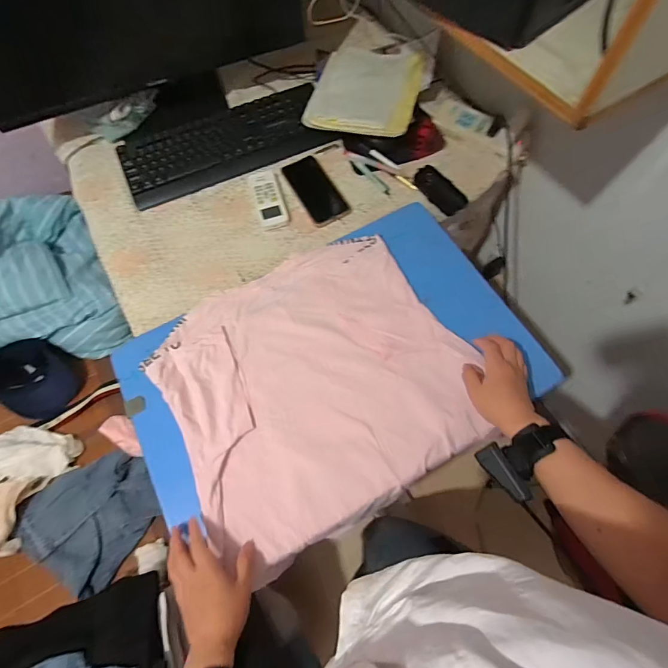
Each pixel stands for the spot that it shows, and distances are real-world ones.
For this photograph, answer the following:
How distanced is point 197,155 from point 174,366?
1.466 ft

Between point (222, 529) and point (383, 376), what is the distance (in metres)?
0.305

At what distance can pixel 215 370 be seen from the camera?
0.601 meters

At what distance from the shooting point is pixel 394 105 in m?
0.758

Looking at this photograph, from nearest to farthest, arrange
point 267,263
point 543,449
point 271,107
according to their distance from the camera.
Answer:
point 543,449, point 267,263, point 271,107

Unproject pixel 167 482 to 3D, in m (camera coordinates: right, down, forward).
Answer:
(-0.236, 0.211, 0.552)

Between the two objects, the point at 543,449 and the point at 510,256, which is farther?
the point at 510,256

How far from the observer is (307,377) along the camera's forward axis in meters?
0.592

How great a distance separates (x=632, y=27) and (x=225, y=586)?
0.654 metres

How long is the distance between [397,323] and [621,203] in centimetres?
47.7

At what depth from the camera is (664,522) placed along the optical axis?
0.324m

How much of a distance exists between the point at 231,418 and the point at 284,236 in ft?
1.156

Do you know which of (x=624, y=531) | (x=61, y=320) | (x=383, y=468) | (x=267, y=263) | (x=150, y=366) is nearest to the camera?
(x=624, y=531)

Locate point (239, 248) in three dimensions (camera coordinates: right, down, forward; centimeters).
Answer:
(-17.8, -16.0, 72.8)

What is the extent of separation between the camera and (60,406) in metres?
0.972

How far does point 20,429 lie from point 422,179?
1082 millimetres

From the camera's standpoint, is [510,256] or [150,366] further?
[510,256]

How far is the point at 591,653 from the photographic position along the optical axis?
172 mm

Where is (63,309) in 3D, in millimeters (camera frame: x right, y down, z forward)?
(-663, -59, 949)

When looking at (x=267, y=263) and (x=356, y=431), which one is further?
(x=267, y=263)

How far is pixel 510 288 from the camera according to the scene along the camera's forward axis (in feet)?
3.599

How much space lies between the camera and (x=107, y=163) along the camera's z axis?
2.665ft

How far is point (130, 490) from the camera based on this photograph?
0.867 meters
